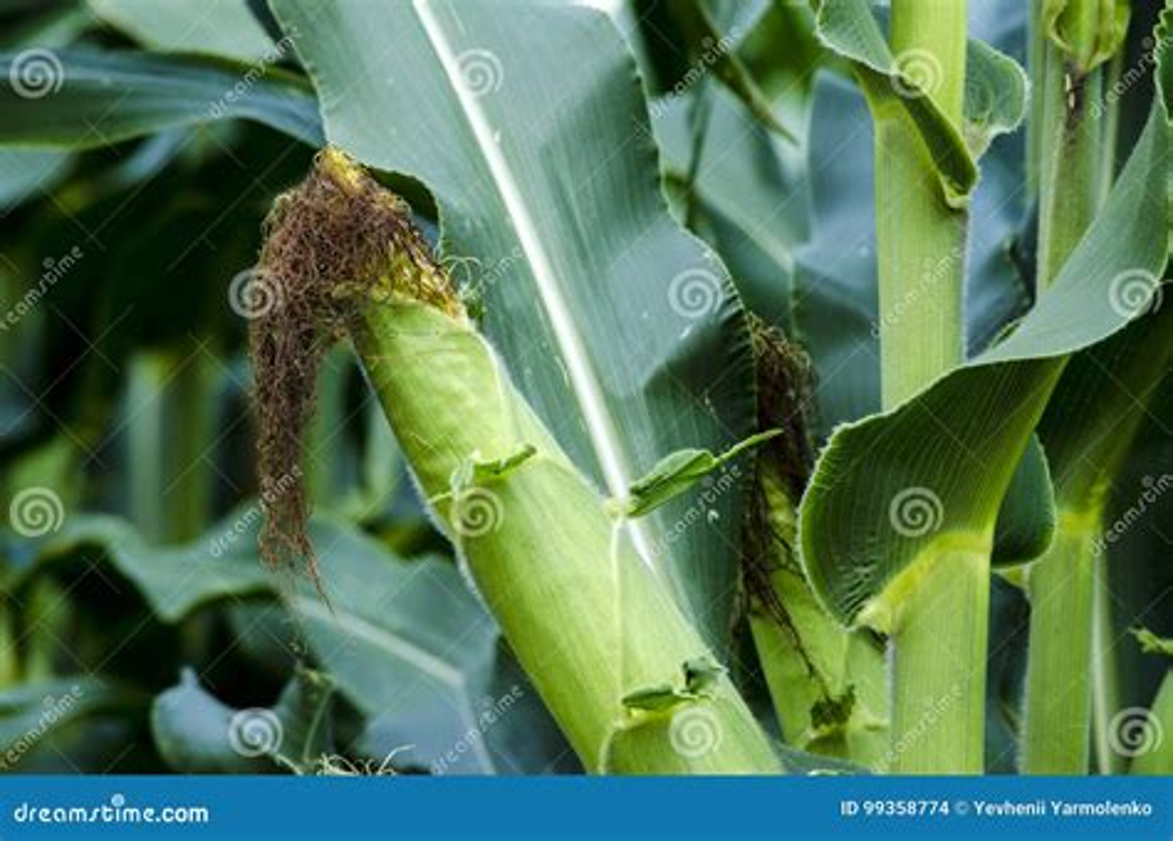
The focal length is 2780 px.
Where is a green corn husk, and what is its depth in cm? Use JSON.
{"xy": [513, 498], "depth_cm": 91.7}
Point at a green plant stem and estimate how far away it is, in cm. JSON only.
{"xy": [1075, 530], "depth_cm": 102.7}
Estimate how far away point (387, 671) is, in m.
1.250
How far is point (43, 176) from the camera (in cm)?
134.3
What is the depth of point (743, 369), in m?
1.048
